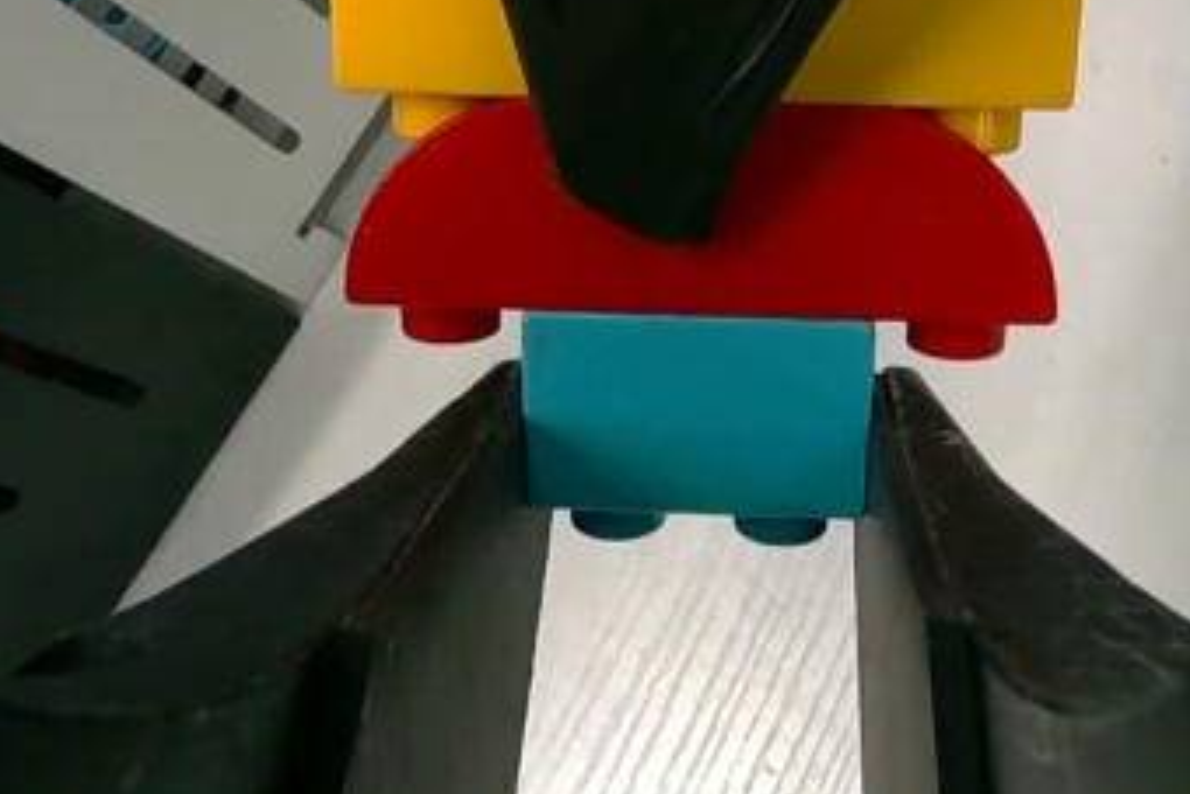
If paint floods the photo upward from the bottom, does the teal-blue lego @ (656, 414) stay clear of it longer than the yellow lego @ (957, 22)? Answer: no
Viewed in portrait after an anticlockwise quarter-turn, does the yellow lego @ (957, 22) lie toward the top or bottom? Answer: top
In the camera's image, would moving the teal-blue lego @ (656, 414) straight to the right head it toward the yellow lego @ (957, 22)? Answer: yes
